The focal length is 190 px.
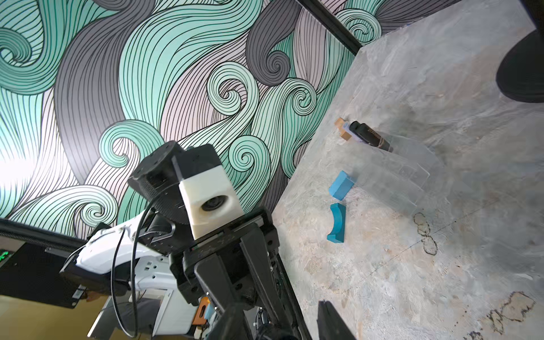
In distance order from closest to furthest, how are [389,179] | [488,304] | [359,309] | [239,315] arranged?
[239,315] < [488,304] < [359,309] < [389,179]

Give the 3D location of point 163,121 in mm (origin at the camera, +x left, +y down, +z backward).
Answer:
(351, -135, -588)

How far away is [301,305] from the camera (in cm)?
40.7

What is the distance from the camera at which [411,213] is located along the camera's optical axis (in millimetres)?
290

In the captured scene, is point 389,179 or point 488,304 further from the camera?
point 389,179

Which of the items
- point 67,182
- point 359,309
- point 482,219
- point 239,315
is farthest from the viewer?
point 67,182

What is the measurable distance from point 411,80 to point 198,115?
0.572 meters

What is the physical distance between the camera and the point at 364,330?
0.287m

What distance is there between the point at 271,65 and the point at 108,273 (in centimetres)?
66.6

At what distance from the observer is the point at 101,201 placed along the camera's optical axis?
58.1cm

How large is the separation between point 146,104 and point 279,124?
423 mm

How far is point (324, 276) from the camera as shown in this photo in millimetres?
383

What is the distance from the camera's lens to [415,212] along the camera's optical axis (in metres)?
0.286

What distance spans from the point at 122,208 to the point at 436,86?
85.4 cm

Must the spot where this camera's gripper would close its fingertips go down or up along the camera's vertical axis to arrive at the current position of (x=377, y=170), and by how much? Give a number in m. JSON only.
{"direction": "up", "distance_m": 0.046}

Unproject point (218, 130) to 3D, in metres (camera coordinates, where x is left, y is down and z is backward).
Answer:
(0.196, -0.119, -0.647)

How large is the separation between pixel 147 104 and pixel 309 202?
543 mm

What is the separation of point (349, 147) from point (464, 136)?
0.696 feet

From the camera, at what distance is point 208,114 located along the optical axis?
626mm

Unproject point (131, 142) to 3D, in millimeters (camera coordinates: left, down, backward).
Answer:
(438, -71, -573)

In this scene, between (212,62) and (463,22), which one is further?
(212,62)

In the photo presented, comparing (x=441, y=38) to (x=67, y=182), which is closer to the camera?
(x=441, y=38)

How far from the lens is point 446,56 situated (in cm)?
33.4

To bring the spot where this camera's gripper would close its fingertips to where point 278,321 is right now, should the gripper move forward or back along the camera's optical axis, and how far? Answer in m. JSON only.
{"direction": "back", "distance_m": 0.027}

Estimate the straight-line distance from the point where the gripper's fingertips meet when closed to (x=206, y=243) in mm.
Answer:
91

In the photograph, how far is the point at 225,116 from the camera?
64.5cm

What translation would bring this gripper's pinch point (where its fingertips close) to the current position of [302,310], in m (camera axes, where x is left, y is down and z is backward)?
(-0.053, 0.229, -0.304)
